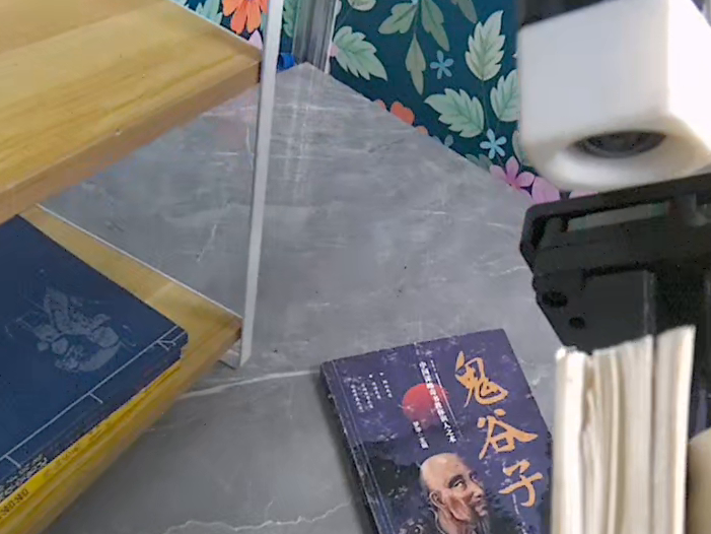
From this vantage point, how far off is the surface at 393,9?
873 millimeters.

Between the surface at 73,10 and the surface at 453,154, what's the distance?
507 millimeters.

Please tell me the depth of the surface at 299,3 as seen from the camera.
896 millimeters.

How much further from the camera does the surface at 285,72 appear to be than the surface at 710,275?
690 millimeters.

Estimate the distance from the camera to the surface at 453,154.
811 millimeters.

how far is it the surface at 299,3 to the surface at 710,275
800 millimeters.

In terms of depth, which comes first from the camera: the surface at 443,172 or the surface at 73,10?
The surface at 73,10.

